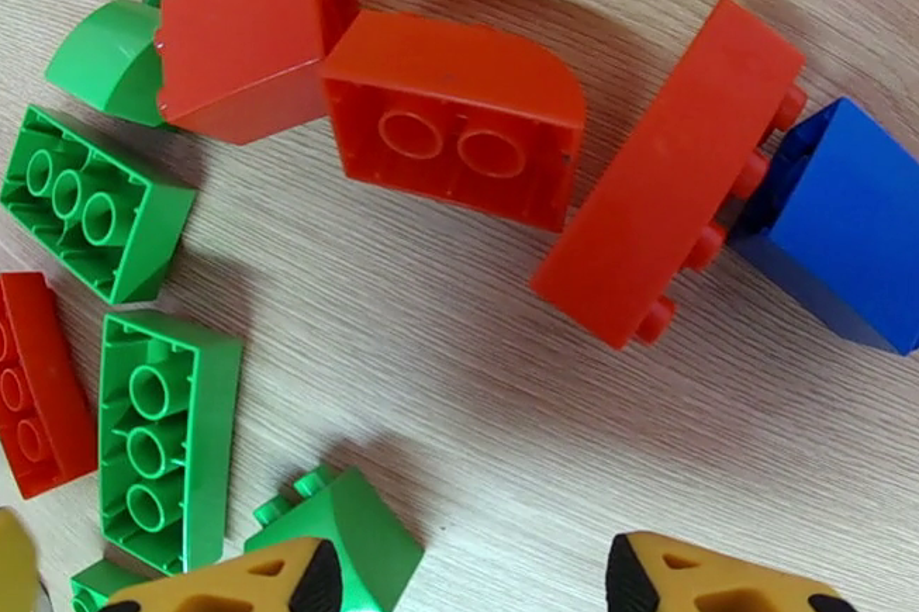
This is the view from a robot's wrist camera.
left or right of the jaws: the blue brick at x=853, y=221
Relative to the end effector, the blue brick at x=853, y=221 falls on the right.
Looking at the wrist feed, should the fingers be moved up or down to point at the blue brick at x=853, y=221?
To face the blue brick at x=853, y=221 head-on, the arm should shift in its camera frame up.
